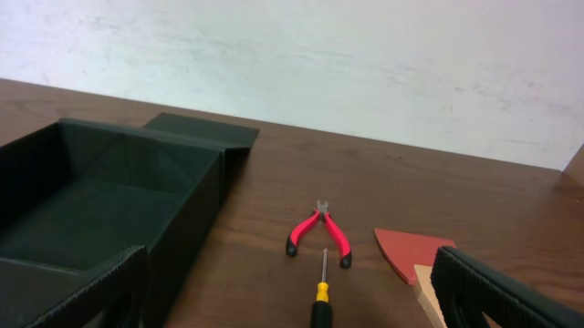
Fingertips to the screwdriver: how far, in centimetres?
Answer:
18 centimetres
Fingertips to the pliers: how far, in centimetres?
Answer:
29 centimetres
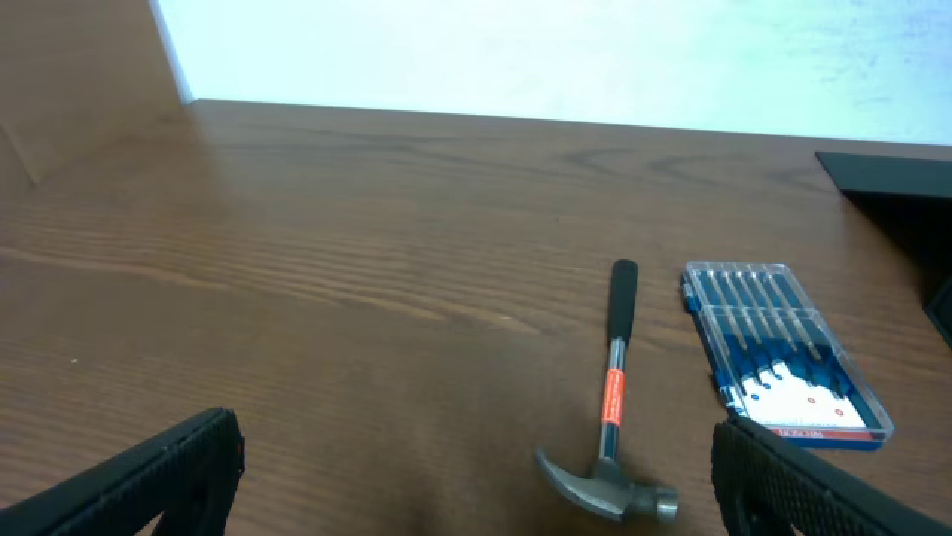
Fingertips to the hammer: how far, in centimetres?
Answer:
14 centimetres
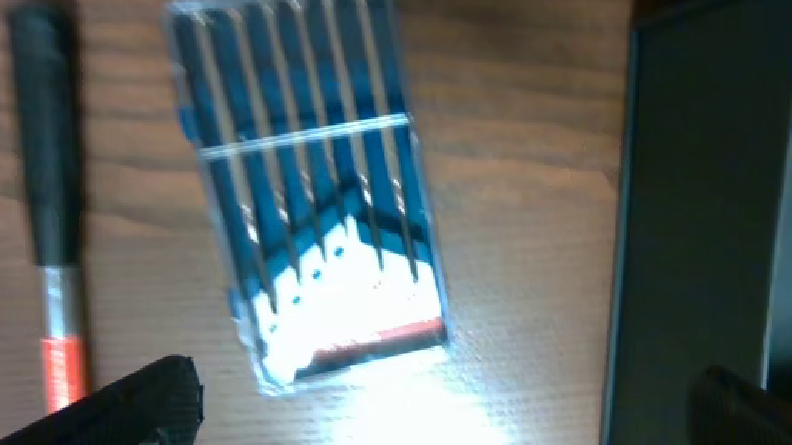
Fingertips to the screwdriver at [39, 16]: how far, in centimetres?
Answer:
16 centimetres
